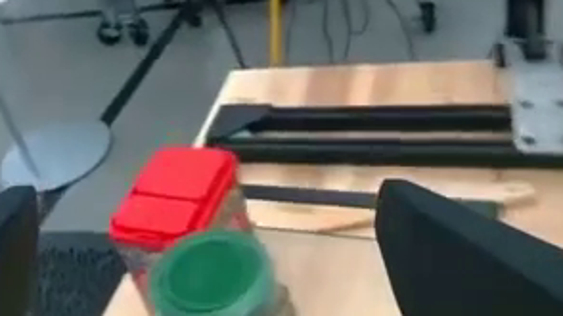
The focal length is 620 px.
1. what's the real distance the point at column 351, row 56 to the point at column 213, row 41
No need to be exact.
~64 cm
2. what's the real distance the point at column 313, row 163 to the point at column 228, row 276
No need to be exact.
~43 cm
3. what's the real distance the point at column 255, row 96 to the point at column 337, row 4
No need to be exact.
~188 cm
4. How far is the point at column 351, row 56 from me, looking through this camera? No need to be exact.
~222 cm
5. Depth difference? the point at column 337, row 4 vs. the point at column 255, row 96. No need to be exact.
~178 cm
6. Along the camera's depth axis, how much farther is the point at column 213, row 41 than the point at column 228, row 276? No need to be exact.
~235 cm
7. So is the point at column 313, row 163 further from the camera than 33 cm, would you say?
Yes
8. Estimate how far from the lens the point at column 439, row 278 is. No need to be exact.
~10 cm
